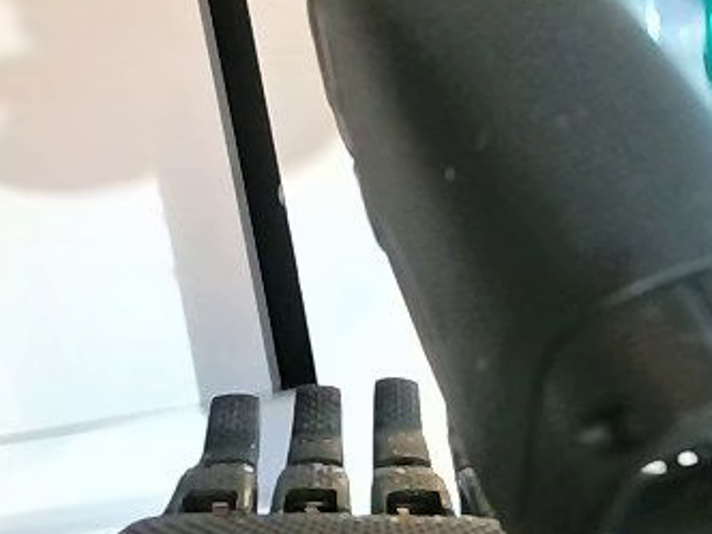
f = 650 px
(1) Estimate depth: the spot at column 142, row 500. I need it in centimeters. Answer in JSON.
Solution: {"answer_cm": 32.7}
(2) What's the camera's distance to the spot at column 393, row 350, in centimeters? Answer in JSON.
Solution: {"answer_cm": 29.7}
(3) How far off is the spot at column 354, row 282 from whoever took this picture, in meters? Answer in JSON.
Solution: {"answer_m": 0.303}
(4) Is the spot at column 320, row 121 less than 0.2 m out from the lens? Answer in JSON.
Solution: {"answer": false}
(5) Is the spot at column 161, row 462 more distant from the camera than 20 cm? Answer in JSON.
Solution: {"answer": true}
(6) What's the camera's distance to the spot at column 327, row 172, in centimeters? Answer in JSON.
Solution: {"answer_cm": 30.6}
